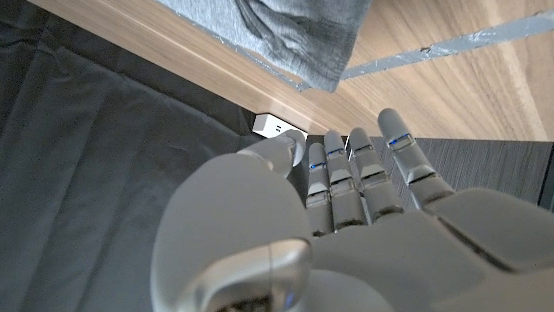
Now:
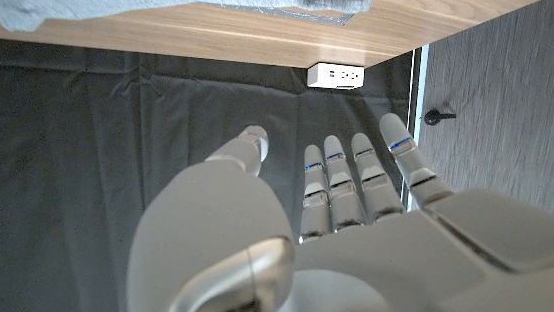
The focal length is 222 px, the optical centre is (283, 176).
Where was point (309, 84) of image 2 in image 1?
[254, 130]
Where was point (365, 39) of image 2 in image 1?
[315, 111]
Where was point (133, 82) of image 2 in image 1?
[25, 43]
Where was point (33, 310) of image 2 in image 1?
out of view
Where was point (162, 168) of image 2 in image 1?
[29, 166]
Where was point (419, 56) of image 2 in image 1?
hidden
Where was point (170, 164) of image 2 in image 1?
[45, 164]
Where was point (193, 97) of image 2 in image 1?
[113, 94]
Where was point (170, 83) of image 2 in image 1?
[85, 66]
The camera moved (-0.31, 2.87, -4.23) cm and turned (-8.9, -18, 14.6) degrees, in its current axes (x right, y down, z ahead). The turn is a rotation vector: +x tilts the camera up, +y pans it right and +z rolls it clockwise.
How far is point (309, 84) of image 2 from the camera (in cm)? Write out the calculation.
Same point in image 1: (254, 130)
Lens distortion: small, but non-square pixels can throw off triangulation
Depth ≈ 62.2 cm
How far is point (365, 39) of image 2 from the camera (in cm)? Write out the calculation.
Same point in image 1: (315, 111)
Lens distortion: small, but non-square pixels can throw off triangulation
Depth ≈ 43.2 cm
